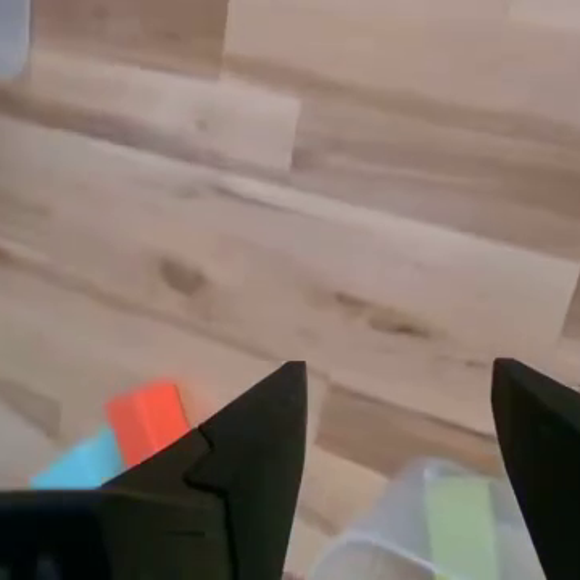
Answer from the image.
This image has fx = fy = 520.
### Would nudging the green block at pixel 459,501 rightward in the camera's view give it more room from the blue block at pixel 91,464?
Yes

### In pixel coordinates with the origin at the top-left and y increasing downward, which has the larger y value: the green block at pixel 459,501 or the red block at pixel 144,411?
The green block

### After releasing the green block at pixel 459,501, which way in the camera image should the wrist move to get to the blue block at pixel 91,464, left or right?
Left

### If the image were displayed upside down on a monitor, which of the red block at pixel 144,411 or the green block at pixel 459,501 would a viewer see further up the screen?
The green block

